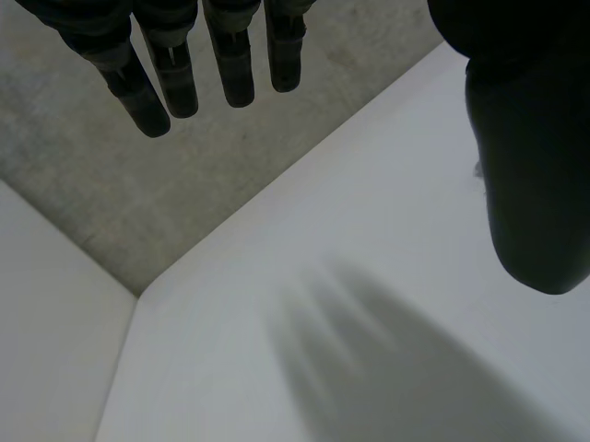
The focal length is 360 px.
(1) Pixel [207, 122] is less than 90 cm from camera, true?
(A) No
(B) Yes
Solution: (B) Yes
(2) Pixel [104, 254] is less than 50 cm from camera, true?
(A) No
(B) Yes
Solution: (A) No
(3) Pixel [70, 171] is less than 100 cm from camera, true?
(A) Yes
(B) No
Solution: (A) Yes
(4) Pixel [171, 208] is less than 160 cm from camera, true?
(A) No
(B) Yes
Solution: (B) Yes
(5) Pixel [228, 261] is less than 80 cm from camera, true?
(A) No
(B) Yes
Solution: (B) Yes
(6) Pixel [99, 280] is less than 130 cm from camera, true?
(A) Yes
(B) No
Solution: (A) Yes
